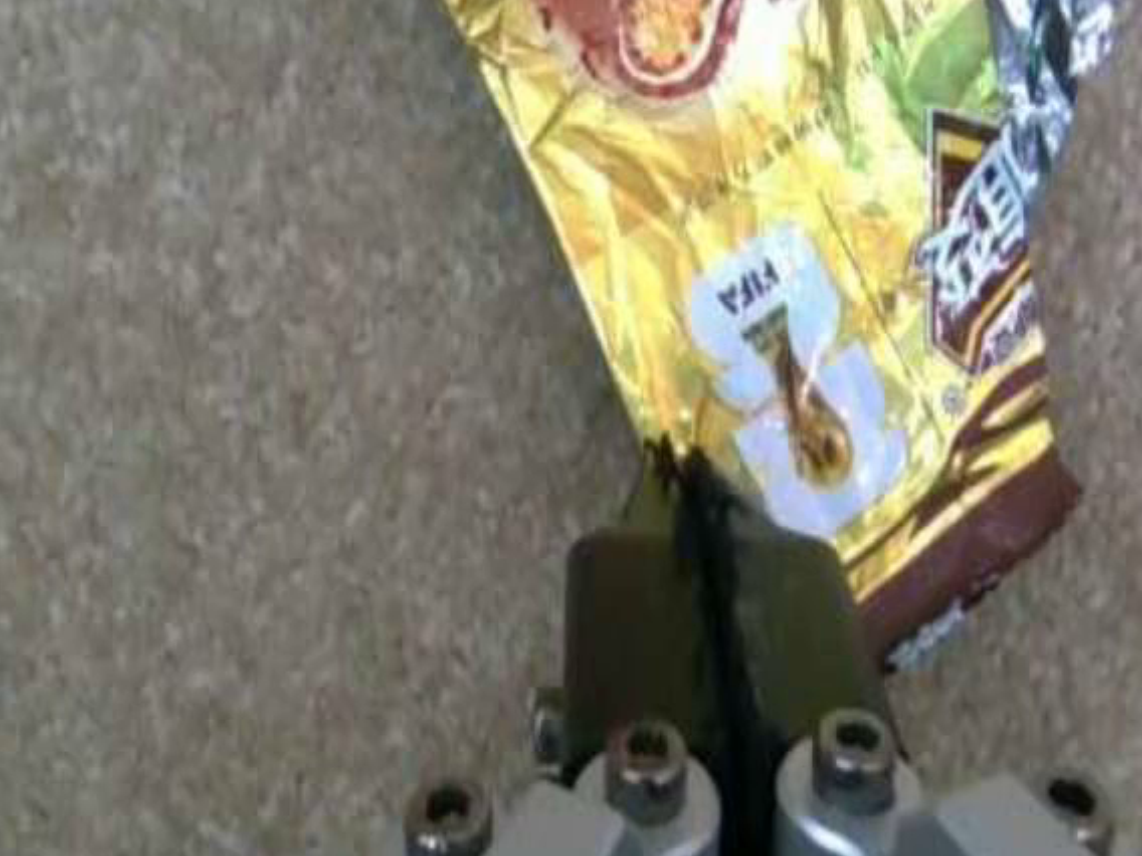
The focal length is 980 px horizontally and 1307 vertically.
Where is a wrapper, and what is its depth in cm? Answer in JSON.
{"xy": [756, 169], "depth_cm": 13.0}
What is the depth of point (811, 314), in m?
0.130
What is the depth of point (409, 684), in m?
0.141
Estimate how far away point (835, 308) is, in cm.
13.0
